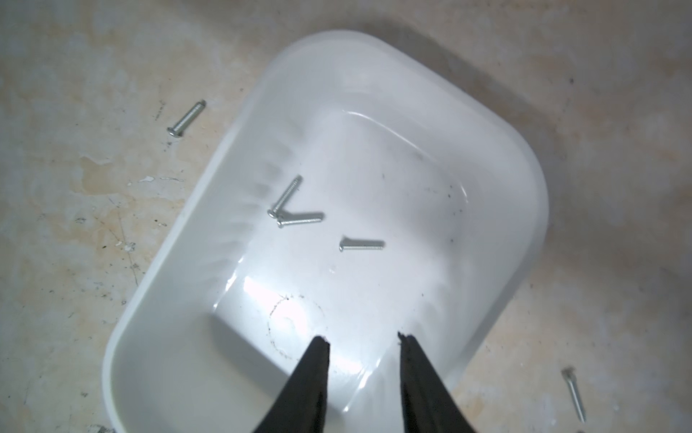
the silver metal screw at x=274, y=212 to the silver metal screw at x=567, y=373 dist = 24.2 cm
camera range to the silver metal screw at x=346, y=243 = 18.5 cm
